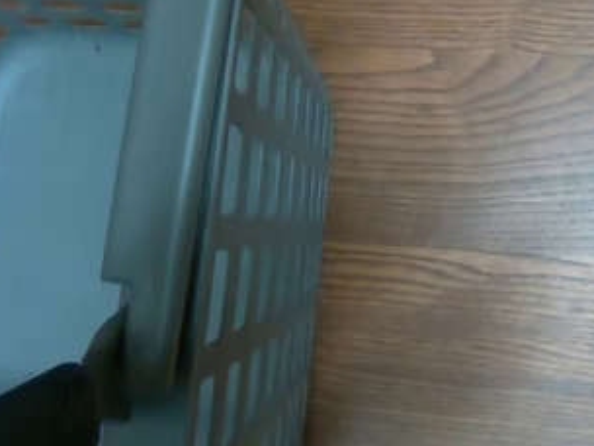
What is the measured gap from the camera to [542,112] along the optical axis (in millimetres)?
357

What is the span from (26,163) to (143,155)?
0.321 meters

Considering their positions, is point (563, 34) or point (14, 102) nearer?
point (563, 34)

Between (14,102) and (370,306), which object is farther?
(14,102)

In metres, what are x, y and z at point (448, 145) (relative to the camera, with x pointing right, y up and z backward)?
(0.091, 0.046, -0.373)

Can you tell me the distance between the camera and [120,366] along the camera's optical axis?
0.438 feet

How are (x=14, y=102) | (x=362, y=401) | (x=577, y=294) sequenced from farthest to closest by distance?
(x=14, y=102) > (x=362, y=401) > (x=577, y=294)

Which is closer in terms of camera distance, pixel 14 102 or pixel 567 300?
pixel 567 300

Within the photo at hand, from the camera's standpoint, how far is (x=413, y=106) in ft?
1.247

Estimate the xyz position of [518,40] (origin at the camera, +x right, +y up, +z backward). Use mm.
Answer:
(134, 111, -363)

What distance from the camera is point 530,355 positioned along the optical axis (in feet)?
1.166

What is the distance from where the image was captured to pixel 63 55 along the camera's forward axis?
42.1cm

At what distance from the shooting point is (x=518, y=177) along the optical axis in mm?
360

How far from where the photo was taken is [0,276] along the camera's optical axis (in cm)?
42.4

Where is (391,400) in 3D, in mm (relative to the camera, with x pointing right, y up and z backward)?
(57, -104, -378)

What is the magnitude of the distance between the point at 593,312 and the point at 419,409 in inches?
4.58

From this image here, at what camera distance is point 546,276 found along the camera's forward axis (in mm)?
354

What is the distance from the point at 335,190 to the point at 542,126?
0.131 metres

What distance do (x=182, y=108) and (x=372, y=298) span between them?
0.270 meters

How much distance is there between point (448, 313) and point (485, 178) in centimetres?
8.3

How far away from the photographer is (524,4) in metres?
0.362

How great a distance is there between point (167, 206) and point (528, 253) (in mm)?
278

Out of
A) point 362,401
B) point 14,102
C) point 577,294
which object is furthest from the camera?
point 14,102
